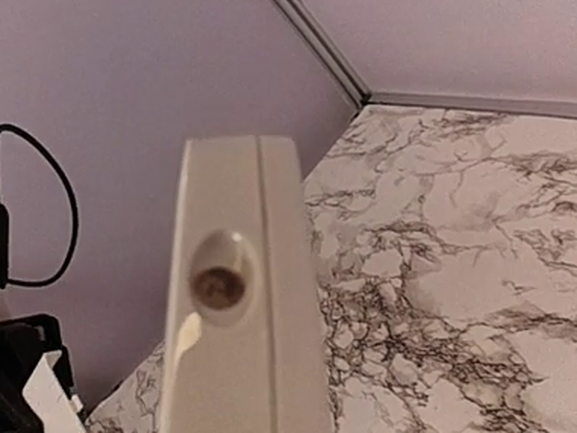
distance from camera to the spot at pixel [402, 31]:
27.7 inches
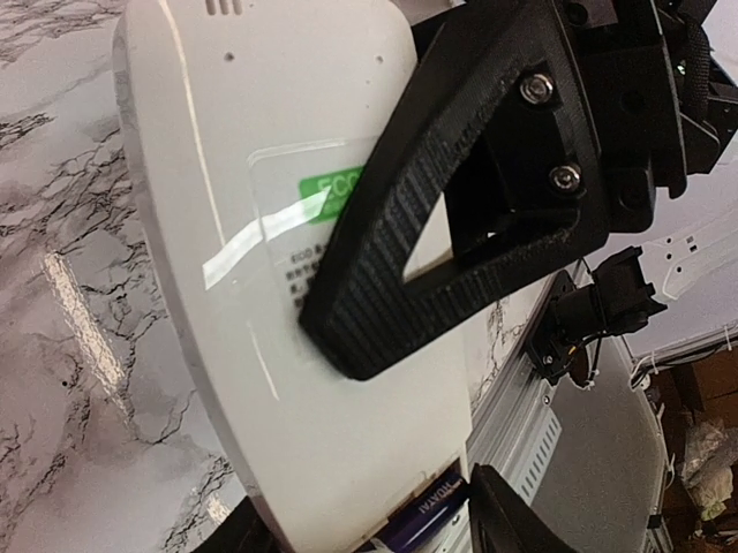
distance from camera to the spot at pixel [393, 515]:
3.0 inches
